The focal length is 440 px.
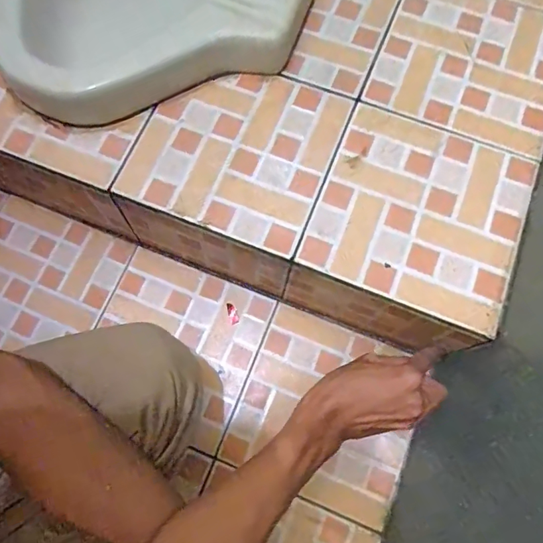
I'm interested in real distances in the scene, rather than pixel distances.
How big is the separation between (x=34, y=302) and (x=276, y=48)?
0.43m

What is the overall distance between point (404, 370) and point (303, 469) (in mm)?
125

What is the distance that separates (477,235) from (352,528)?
13.26 inches

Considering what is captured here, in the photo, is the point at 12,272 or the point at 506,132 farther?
the point at 12,272

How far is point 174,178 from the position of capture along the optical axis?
1.485 feet

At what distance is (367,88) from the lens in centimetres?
49.3

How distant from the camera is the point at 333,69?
49.7 centimetres

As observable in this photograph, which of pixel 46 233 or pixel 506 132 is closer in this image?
pixel 506 132

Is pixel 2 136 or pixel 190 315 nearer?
pixel 2 136

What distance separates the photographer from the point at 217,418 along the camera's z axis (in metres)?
0.51

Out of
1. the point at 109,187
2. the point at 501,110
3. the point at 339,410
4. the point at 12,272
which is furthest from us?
the point at 12,272

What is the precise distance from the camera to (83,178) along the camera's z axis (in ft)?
1.45

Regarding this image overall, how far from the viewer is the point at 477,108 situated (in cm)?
49.4

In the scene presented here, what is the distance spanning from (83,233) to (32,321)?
0.437 feet

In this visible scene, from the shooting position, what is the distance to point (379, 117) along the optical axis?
0.48m

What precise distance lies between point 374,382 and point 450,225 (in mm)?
176

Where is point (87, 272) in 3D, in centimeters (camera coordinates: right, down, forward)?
(-24.3, 0.2, 56.8)

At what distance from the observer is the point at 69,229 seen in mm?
590

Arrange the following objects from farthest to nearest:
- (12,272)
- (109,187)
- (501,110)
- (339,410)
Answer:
1. (12,272)
2. (501,110)
3. (109,187)
4. (339,410)

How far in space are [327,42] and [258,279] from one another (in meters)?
0.28

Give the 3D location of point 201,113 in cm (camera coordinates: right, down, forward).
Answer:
(-7.6, -16.8, 47.0)

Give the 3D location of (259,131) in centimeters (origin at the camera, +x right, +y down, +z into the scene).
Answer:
(-1.3, -14.8, 46.8)

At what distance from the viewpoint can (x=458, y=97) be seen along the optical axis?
1.621 feet
